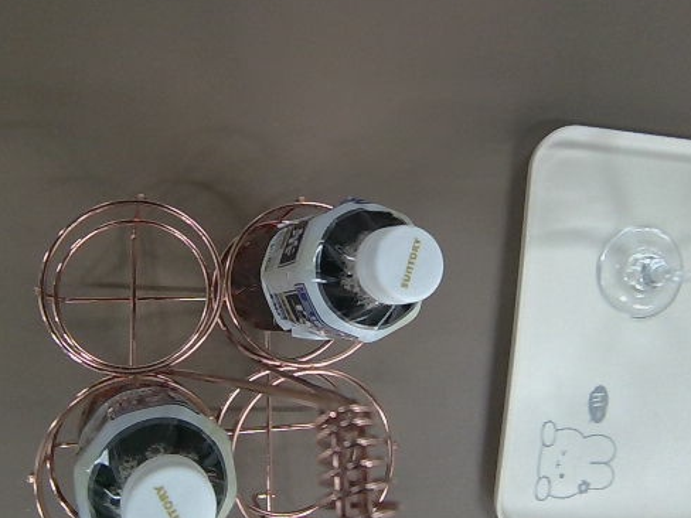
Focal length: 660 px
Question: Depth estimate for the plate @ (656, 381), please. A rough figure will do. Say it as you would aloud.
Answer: fifty-two centimetres

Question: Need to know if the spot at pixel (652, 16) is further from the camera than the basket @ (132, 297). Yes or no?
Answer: yes

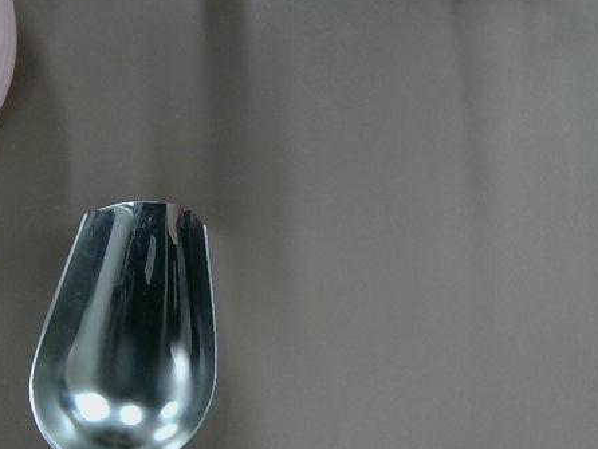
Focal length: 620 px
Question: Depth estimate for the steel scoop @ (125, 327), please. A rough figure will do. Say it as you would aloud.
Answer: thirty-three centimetres

